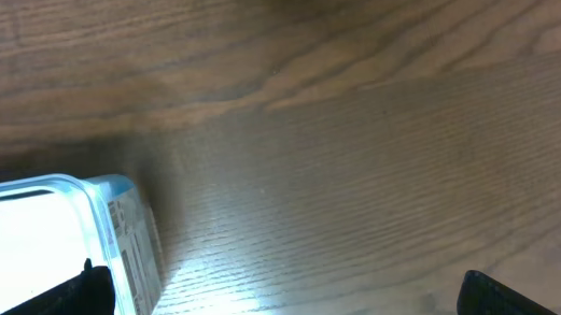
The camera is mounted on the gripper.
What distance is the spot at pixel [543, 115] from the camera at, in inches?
11.2 in.
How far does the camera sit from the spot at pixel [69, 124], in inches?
10.6 in.
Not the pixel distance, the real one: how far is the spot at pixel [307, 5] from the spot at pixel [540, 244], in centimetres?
28.0 cm.
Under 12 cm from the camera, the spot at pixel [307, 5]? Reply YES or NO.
NO.
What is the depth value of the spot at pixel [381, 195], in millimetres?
284 mm.
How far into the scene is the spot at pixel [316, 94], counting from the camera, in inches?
10.9 in.
